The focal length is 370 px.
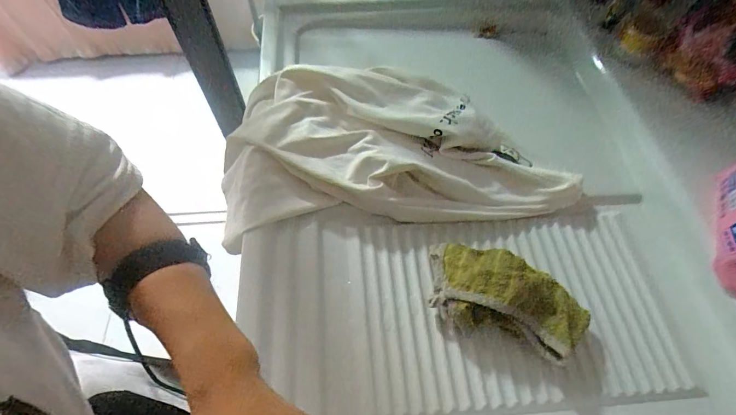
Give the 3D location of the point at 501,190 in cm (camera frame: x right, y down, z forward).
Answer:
(16.0, -2.0, 44.5)

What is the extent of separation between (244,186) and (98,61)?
1.939 metres

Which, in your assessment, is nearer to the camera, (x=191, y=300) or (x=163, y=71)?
(x=191, y=300)

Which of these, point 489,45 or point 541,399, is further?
point 489,45

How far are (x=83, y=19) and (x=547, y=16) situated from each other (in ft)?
6.558

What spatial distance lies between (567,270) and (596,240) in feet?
0.163

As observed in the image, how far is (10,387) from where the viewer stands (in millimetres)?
188

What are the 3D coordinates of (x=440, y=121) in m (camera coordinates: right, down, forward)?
(0.084, -0.100, 0.434)

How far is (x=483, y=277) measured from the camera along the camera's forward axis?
35.7 cm

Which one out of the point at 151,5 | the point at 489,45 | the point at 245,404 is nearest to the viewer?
the point at 245,404

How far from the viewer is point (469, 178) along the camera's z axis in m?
0.449

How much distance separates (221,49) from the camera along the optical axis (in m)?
0.770

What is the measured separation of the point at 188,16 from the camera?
2.289ft

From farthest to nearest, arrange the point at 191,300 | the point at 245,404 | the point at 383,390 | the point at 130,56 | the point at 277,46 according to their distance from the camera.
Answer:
1. the point at 130,56
2. the point at 277,46
3. the point at 383,390
4. the point at 191,300
5. the point at 245,404

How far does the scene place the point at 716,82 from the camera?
1.641 feet

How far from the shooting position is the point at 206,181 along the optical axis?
6.480 ft

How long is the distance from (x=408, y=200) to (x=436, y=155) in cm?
7.6

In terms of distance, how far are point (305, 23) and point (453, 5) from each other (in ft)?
0.851

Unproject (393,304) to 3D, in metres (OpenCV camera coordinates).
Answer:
(0.027, 0.100, 0.386)

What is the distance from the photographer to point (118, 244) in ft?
0.864

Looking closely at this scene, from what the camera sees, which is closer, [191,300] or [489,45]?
[191,300]

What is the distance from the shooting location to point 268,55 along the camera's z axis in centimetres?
77.5

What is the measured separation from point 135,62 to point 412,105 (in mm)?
1905
